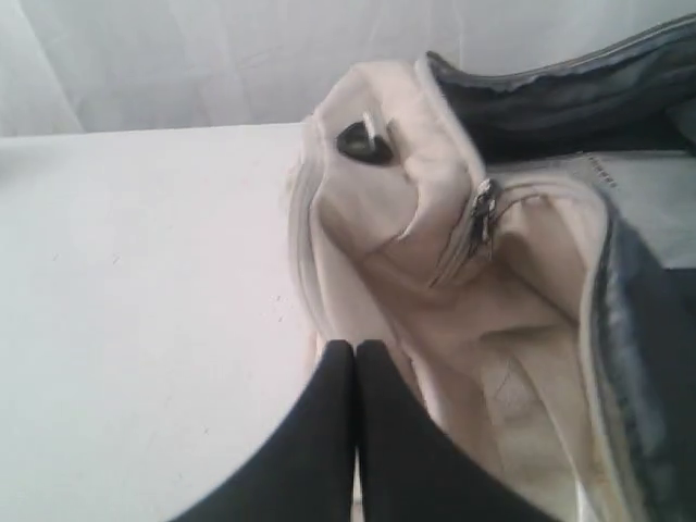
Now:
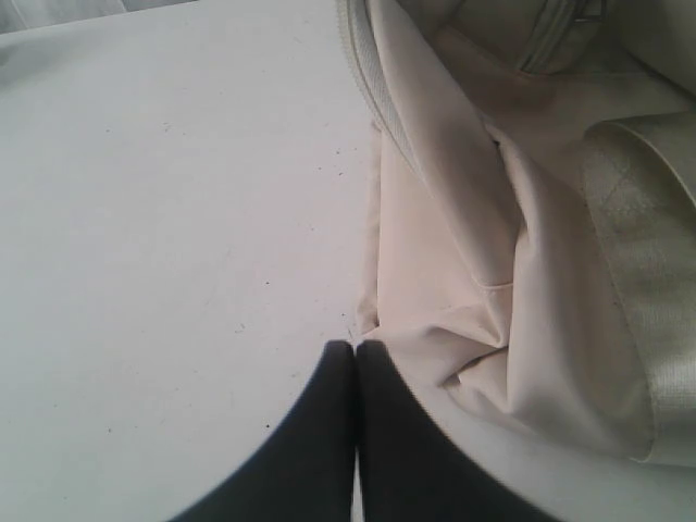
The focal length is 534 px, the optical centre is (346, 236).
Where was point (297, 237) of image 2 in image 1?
[236, 385]
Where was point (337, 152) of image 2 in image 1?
[278, 297]
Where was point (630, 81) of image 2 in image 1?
[515, 293]
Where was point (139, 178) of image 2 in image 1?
[85, 312]
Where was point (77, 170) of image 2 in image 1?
[21, 298]
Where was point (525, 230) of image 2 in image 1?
hidden
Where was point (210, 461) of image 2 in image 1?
out of view
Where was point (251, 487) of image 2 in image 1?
on the gripper
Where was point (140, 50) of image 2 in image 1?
[94, 172]
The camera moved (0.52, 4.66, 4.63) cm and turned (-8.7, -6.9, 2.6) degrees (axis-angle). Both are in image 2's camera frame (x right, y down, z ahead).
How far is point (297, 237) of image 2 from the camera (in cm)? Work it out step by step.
In image 1: (236, 385)
Lens distortion: small
With the camera's turn undone = (236, 385) rotated by (8.7, 6.9, -2.6) degrees = (309, 302)
Parallax in y = 302 - 237 = 65 px
Pixels from centre = 302 - 236 = 66 px
Depth = (focal length * move down - pixels from centre * move ahead) / parallax = (534 * 4.66 - 66 * 4.63) / 65 = (2488.44 - 305.58) / 65 = 2182.86 / 65 = 33.6 cm
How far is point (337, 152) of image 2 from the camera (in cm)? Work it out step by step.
In image 1: (278, 297)
Lens distortion: small
With the camera's turn undone = (278, 297) rotated by (8.7, 6.9, -2.6) degrees = (344, 217)
Parallax in y = 217 - 152 = 65 px
Pixels from centre = 217 - 236 = -19 px
Depth = (focal length * move down - pixels from centre * move ahead) / parallax = (534 * 4.66 - (-19) * 4.63) / 65 = (2488.44 - (-87.97)) / 65 = 2576.41 / 65 = 39.6 cm
